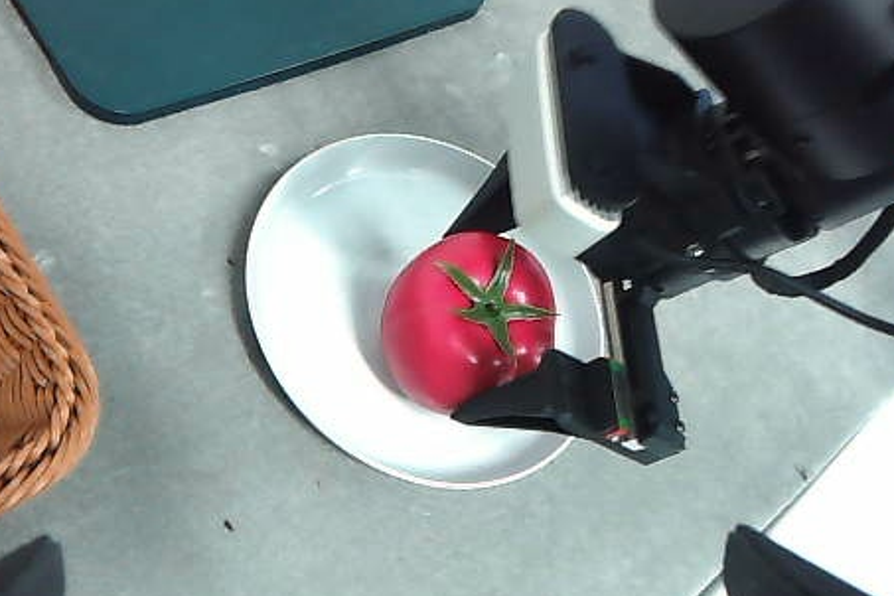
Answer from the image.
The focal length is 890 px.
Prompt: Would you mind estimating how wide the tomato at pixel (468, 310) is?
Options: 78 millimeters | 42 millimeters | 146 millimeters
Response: 78 millimeters

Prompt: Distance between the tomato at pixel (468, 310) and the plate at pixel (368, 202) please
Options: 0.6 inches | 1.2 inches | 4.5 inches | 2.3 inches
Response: 4.5 inches

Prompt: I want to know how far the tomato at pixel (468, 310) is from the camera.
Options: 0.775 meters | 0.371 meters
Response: 0.371 meters

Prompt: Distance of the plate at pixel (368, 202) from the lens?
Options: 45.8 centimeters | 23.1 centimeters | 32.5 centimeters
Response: 45.8 centimeters

